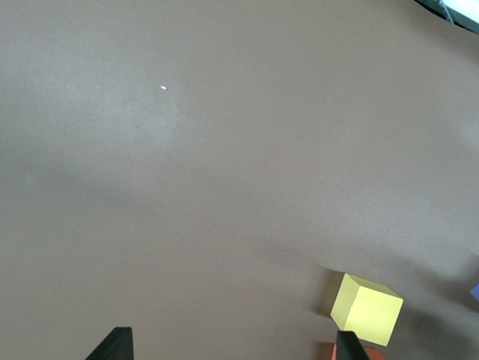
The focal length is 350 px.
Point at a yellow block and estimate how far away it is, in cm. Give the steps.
Position in the image: (366, 309)
Edge pixels: (336, 298), (395, 320)
Apparent size = sqrt((395 - 336)**2 + (320 - 298)**2) = 63 px
True size ~ 7.7 cm
Depth = focal length * true size / apparent size = 350 * 7.7 / 63 = 42.8 cm
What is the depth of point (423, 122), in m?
0.46
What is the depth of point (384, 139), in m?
0.46
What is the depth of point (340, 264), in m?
0.48
